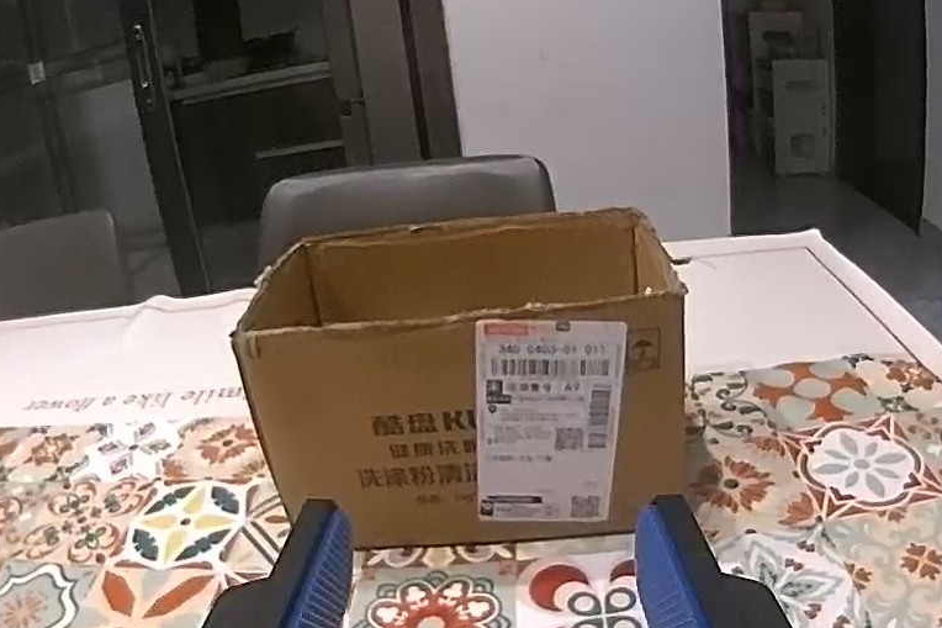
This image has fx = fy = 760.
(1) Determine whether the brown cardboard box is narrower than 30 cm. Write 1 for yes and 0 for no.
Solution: 1
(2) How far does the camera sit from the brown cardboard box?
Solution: 37.4 cm.
